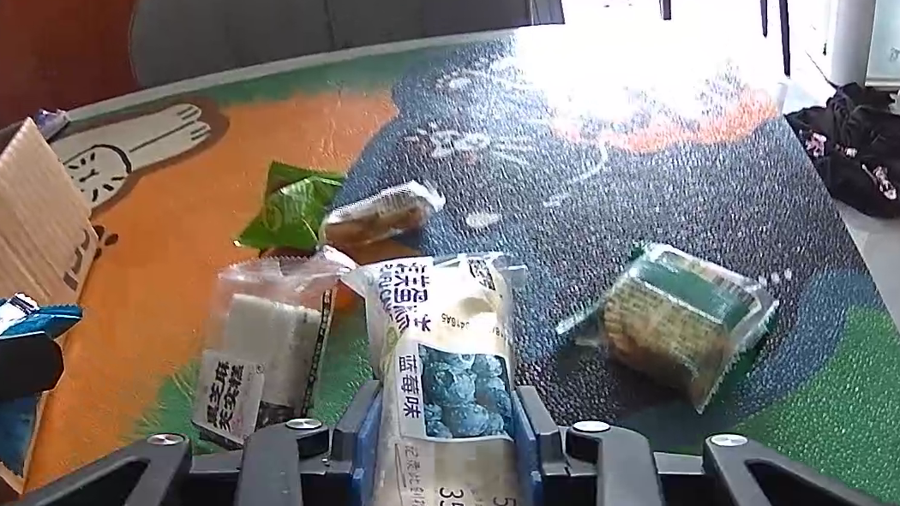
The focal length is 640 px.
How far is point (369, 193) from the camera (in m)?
0.37
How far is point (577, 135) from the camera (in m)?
0.37
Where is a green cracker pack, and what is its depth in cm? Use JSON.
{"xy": [675, 320], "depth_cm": 22.9}
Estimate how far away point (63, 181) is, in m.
0.34
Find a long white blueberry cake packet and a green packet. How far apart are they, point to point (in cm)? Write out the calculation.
Long white blueberry cake packet: pixel (451, 357), depth ≈ 13.4 cm
Green packet: pixel (290, 205), depth ≈ 32.6 cm
Gap in the image plane ≈ 9.5 cm
Depth gap = 32.6 − 13.4 = 19.2 cm
Straight-line distance = √(gap in the image plane² + depth gap²) = √(9.5² + 19.2²) = 21.4 cm
